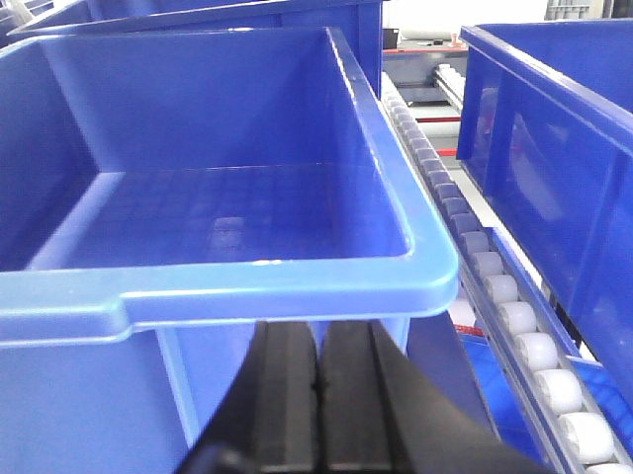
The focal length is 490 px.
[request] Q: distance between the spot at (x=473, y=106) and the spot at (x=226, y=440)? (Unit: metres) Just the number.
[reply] 0.584
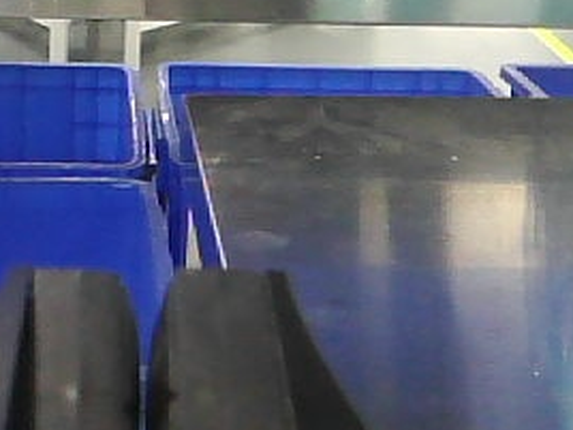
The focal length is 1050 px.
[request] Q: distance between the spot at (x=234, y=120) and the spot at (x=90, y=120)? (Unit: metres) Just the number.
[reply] 0.697
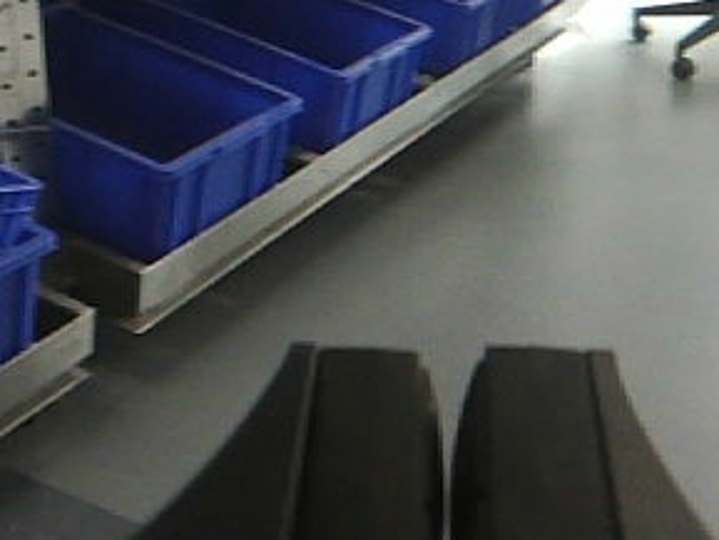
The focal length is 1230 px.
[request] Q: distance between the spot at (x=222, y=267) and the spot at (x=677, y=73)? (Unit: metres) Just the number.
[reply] 1.892
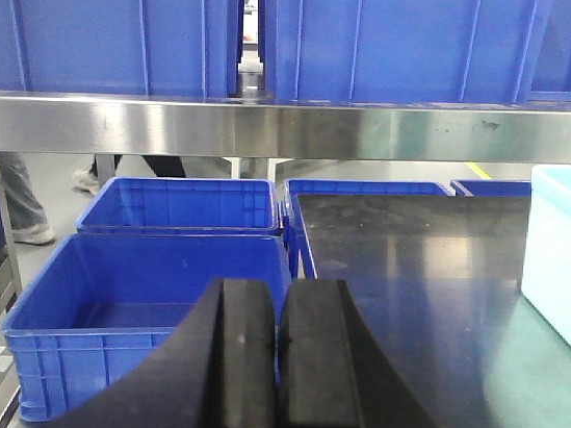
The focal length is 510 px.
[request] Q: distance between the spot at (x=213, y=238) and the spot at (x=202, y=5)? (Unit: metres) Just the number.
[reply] 0.525
